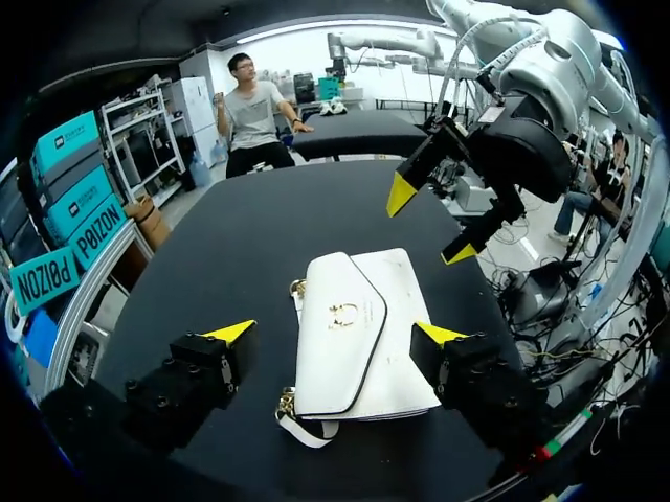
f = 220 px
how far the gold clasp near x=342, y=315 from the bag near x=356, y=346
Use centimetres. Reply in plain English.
The real-world distance between the gold clasp near x=342, y=315 and the bag near x=356, y=346 is approximately 3.9 cm.
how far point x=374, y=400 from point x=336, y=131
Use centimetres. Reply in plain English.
The real-world distance between point x=374, y=400 and point x=336, y=131 is approximately 127.7 cm.
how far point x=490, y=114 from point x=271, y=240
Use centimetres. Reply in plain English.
The real-world distance between point x=490, y=114 and point x=271, y=240 is approximately 40.9 cm.
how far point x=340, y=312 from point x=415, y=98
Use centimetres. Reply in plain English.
The real-world distance between point x=340, y=312 and point x=415, y=98 is approximately 505.4 cm.
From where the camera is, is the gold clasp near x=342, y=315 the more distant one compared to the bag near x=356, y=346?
Yes
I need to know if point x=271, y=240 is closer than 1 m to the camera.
Yes
